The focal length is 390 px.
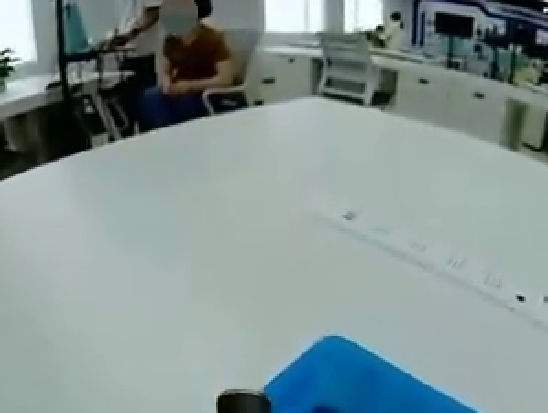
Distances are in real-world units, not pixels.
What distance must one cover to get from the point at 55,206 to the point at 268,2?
4939 millimetres

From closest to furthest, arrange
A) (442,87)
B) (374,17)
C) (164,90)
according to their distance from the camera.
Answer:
(164,90), (442,87), (374,17)

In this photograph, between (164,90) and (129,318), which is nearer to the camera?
(129,318)

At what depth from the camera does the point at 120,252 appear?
1.146 ft

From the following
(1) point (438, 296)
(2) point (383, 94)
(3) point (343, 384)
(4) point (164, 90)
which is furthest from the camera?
(2) point (383, 94)

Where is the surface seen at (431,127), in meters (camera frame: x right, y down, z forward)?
(0.363, -0.187, 0.831)

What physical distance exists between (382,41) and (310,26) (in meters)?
0.992

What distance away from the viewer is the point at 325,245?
14.55 inches

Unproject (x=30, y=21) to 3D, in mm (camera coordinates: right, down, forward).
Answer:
(-2595, -2153, 3314)

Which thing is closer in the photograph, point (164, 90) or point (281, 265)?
point (281, 265)

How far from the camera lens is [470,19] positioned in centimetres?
364.6

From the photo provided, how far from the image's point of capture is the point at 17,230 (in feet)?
1.263

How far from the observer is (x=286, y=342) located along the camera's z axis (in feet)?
0.838

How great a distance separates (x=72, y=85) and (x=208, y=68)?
2.359 feet

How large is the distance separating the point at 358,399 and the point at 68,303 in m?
0.235

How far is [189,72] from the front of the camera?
195.3cm

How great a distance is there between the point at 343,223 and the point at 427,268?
0.107m

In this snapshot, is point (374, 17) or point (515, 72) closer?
point (515, 72)

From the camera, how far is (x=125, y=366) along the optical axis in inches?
8.90

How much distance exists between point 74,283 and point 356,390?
9.85 inches

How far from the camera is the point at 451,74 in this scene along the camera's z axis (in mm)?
2132

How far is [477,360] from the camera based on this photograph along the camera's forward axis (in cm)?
23.8

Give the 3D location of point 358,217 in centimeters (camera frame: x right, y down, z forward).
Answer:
(9.4, 1.1, 42.4)
